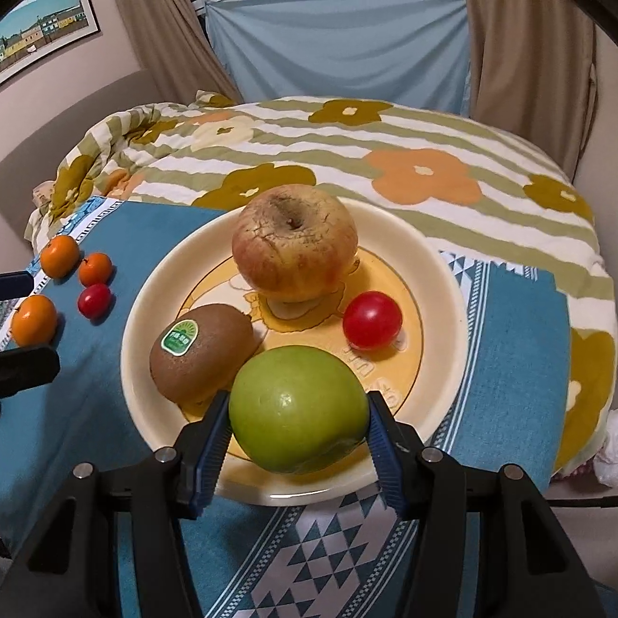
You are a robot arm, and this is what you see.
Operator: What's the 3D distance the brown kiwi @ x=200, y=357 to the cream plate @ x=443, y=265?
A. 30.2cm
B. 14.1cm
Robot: B.
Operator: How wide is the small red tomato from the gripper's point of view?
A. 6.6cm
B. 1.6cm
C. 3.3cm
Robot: C.
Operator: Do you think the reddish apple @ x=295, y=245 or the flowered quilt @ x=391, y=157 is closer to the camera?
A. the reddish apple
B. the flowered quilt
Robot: A.
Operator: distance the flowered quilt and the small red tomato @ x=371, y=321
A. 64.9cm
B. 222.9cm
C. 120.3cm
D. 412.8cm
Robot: A.
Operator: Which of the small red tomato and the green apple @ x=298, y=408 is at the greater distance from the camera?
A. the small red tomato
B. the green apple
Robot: A.
